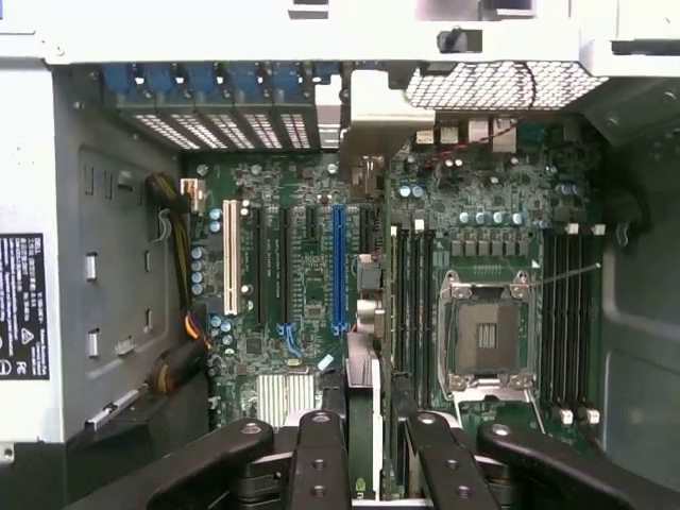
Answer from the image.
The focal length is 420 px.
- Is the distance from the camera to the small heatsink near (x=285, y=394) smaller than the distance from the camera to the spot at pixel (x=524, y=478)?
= No
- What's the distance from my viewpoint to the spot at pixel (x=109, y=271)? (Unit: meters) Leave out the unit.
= 0.225
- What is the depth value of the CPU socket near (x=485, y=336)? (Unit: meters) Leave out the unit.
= 0.328
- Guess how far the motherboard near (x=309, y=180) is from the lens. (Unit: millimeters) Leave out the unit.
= 324
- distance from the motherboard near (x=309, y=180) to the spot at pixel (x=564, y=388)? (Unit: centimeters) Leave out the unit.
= 26.0
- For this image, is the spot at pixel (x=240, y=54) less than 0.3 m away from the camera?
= Yes
